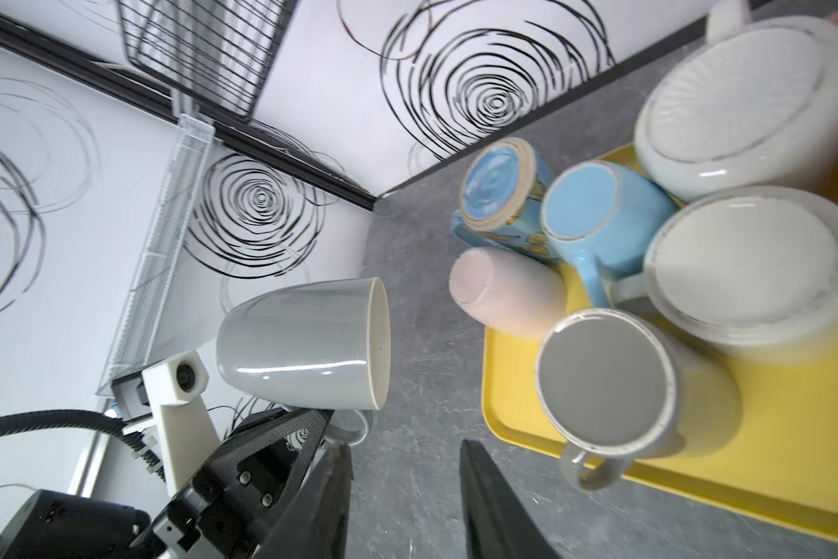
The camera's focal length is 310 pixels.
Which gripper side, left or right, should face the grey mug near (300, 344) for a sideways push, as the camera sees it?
Left.
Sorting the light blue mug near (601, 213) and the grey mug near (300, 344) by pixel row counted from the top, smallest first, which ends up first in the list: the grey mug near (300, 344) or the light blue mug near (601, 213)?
The light blue mug.
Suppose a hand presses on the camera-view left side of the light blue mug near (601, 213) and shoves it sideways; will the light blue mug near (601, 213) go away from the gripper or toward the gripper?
Away from the gripper.
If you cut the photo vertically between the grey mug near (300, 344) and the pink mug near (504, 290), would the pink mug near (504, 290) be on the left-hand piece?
No.
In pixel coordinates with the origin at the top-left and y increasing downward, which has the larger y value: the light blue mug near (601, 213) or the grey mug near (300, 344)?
The grey mug.
